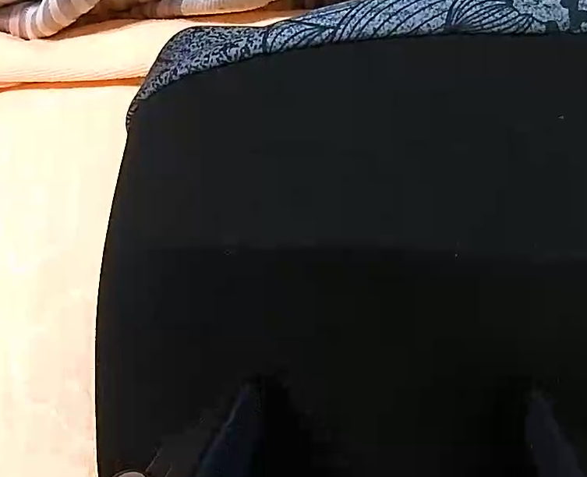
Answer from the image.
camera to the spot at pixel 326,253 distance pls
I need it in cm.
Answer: 12.8 cm
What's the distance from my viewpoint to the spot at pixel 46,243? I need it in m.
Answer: 0.210 m
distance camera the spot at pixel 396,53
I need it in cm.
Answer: 14.3 cm
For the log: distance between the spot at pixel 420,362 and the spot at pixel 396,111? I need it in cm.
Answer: 7.2 cm
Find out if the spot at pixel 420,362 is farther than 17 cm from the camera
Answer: no
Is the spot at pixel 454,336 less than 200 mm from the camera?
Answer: yes
